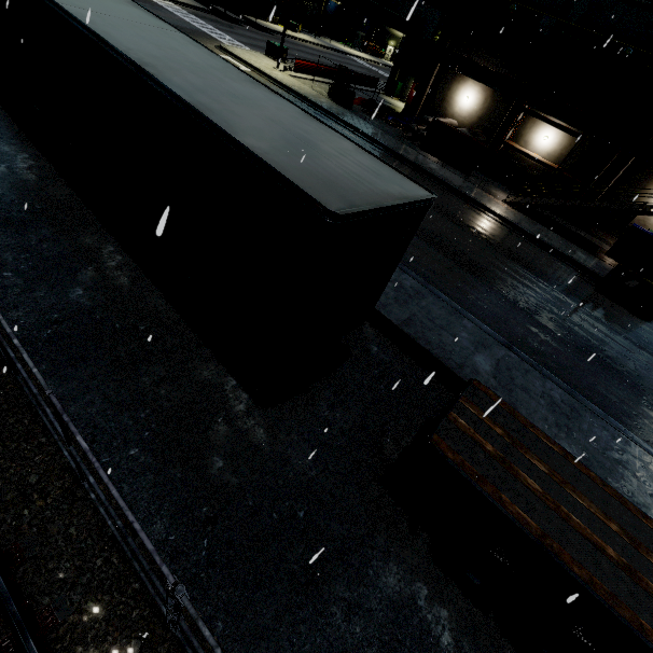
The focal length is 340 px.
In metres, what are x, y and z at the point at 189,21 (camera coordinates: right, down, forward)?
(-12.63, -28.14, 32.22)

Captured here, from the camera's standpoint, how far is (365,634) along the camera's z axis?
4553mm

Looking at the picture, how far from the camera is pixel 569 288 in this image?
1552 centimetres

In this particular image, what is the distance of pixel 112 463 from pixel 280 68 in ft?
110

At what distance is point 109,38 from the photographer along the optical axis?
6.12 metres

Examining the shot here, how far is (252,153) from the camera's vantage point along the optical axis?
4.43 metres

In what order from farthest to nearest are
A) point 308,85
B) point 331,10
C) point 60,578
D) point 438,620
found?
point 331,10 > point 308,85 > point 438,620 > point 60,578

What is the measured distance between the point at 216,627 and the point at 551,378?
31.1 ft

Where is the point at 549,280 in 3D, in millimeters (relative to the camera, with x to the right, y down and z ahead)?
(9908, -2039, 15362)

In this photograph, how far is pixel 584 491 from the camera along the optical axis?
546cm

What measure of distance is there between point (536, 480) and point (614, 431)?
533 cm

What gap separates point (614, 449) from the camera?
8223 mm

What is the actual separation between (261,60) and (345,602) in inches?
1388

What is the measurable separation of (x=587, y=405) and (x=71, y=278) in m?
12.8

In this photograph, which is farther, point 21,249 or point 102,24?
point 21,249

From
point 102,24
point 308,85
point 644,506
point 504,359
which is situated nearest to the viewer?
point 102,24

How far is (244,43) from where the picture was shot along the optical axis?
109ft

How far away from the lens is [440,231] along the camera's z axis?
50.4ft

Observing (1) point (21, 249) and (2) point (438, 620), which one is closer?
(2) point (438, 620)

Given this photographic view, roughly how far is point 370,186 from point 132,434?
5.29m

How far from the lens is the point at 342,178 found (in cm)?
490

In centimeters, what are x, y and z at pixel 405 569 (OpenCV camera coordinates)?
(124, 379, 533)
